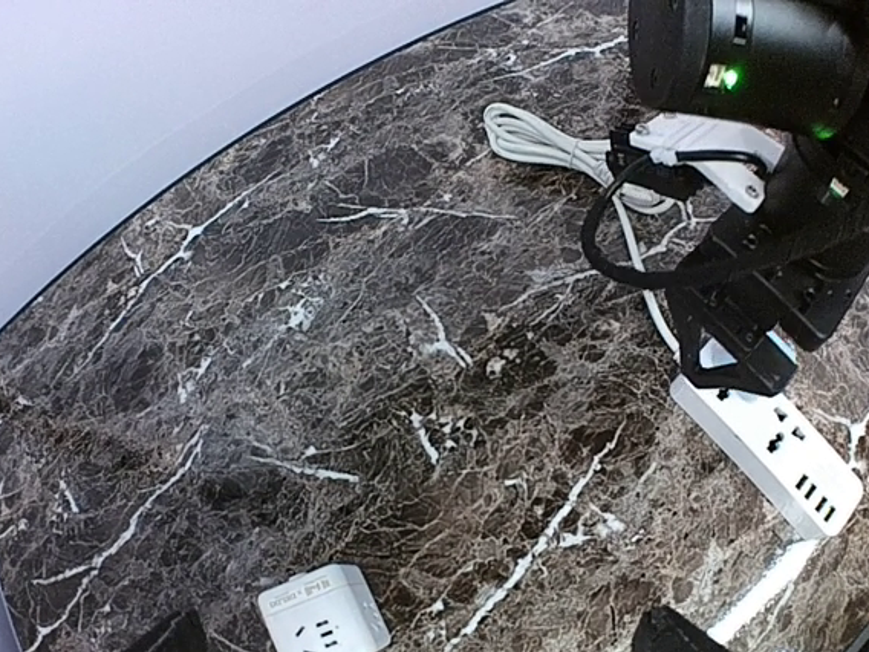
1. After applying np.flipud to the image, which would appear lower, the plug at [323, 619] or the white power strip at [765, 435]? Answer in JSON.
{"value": "the white power strip"}
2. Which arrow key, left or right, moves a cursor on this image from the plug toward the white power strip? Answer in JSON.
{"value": "right"}
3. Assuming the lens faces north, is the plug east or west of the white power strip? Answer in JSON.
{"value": "west"}
